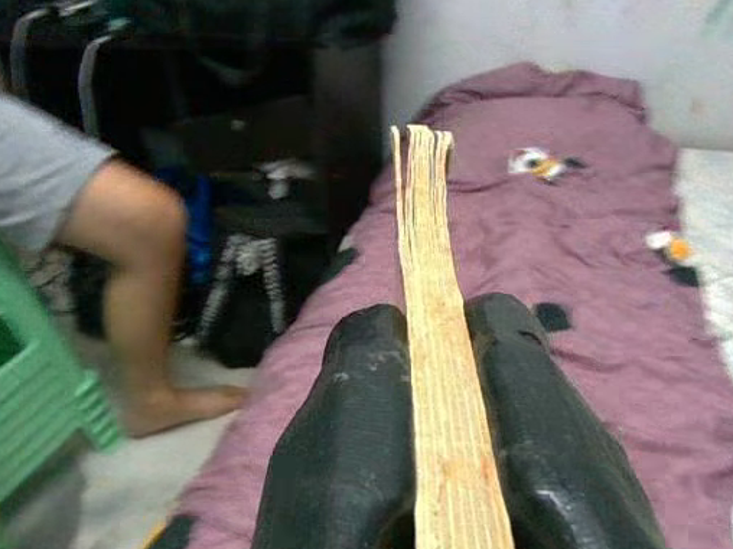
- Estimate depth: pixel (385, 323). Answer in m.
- 0.083 meters
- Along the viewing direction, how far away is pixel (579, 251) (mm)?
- 787 millimeters
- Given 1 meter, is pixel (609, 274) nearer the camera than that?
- yes
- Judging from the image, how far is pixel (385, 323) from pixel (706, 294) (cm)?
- 77.8 centimeters
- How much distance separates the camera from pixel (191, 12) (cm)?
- 95.4 centimeters
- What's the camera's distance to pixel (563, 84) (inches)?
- 45.4 inches
